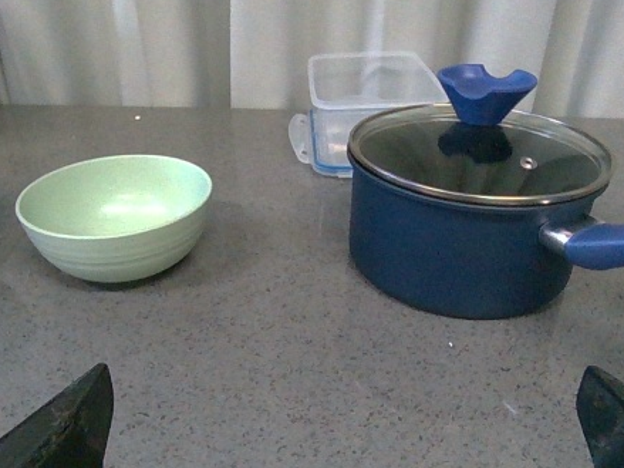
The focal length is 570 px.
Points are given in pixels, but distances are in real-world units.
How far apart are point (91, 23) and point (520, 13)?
532mm

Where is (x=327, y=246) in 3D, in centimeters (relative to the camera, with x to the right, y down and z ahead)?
(1.2, 1.0, 44.3)

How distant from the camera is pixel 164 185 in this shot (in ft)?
1.479

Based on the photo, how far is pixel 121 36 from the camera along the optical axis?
710mm

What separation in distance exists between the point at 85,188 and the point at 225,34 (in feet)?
1.198

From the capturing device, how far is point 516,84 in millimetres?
357

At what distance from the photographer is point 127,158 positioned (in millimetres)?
450

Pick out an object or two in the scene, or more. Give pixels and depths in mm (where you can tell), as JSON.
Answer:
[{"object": "glass lid", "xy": [479, 154]}, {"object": "green bowl", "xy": [114, 216], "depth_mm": 447}]

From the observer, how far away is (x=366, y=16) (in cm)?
71.5

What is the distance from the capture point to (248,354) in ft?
1.090

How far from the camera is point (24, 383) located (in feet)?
1.010

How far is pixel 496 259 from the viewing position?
0.340 meters

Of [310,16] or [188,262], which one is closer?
[188,262]

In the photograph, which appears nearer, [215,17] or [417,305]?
[417,305]

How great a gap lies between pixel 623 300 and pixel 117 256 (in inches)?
13.27

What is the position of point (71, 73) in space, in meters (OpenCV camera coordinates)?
(-0.321, -0.214, 0.747)

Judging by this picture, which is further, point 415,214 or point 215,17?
point 215,17

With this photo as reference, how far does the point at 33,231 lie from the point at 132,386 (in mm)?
120
